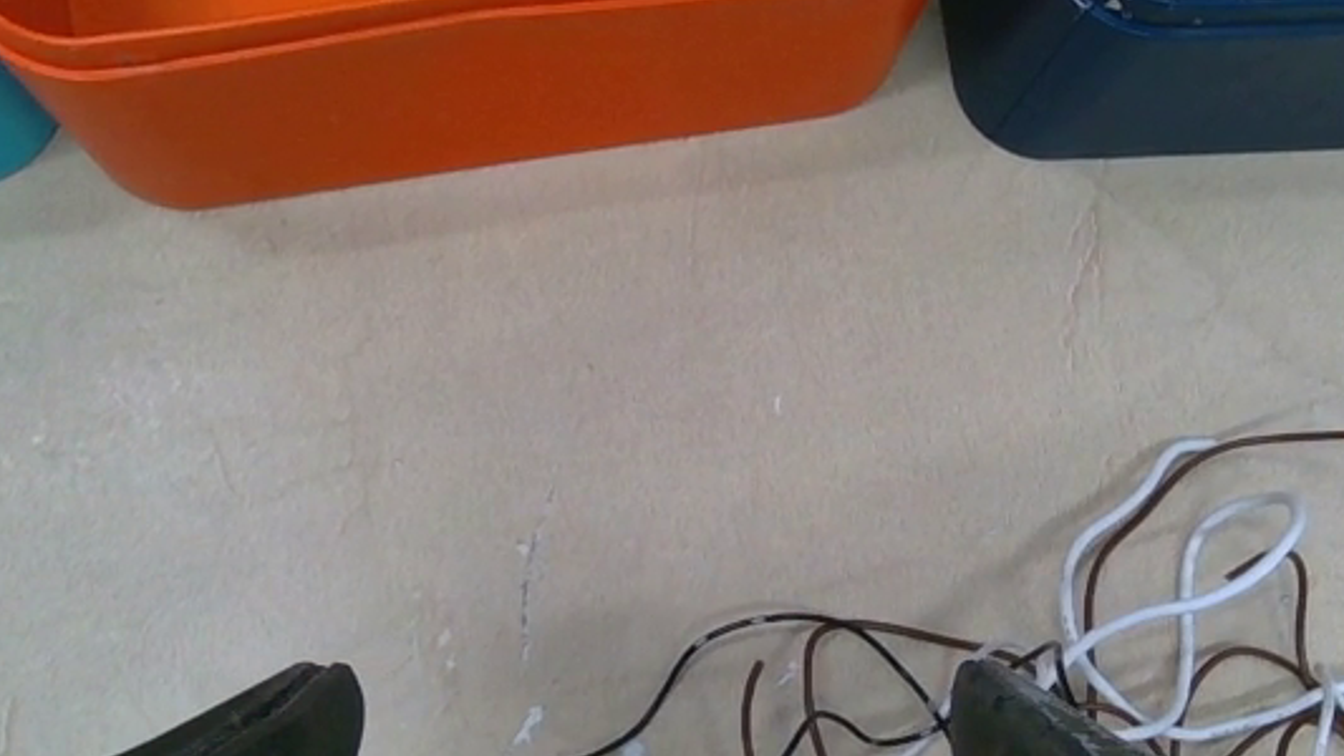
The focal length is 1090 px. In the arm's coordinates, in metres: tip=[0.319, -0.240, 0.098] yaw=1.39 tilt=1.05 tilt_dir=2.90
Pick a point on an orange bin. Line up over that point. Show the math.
Orange bin: pixel (278, 41)
Where the gripper would land: (625, 704)
Offset right in the image ≈ -0.065 m
Offset up in the image ≈ 0.110 m
Image right, in the arm's axes = (cos(yaw), sin(yaw)) = (cos(1.39), sin(1.39)) = (0.180, 0.984)
Image up, in the arm's axes = (-sin(yaw), cos(yaw)) = (-0.984, 0.180)
Move = offset right · image right + offset up · image up = -0.065 · (0.180, 0.984) + 0.110 · (-0.984, 0.180) = (-0.120, -0.044) m
Goal = tip + move = (0.319, -0.240) + (-0.120, -0.044) = (0.199, -0.284) m
Distance to move = √((-0.120)² + (-0.044)²) = 0.128 m
Lined up before moving (within 0.02 m)? 0.128 ≥ 0.02, so no
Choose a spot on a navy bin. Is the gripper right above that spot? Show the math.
Navy bin: pixel (1103, 66)
Where the gripper would land: (625, 704)
Offset right in the image ≈ 0.092 m
Offset up in the image ≈ 0.128 m
Image right, in the arm's axes = (cos(yaw), sin(yaw)) = (cos(1.39), sin(1.39)) = (0.180, 0.984)
Image up, in the arm's axes = (-sin(yaw), cos(yaw)) = (-0.984, 0.180)
Move = offset right · image right + offset up · image up = 0.092 · (0.180, 0.984) + 0.128 · (-0.984, 0.180) = (-0.109, 0.114) m
Goal = tip + move = (0.319, -0.240) + (-0.109, 0.114) = (0.210, -0.126) m
Distance to move = √((-0.109)² + 0.114²) = 0.158 m
Lined up (within 0.02 m)? 0.158 ≥ 0.02, so no
